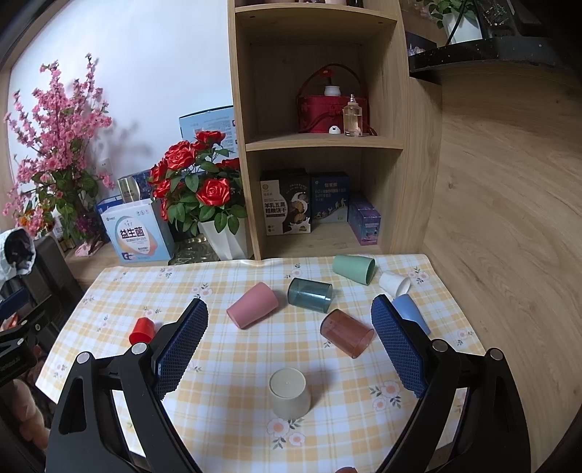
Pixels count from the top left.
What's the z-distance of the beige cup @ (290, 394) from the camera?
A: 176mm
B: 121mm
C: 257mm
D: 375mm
C
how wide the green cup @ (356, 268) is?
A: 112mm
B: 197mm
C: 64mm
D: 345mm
C
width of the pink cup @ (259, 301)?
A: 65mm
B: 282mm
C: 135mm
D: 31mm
A
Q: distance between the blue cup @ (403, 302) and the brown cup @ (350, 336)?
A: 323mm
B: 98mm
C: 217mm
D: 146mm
D
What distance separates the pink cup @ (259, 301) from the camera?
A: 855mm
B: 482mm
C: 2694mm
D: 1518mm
B
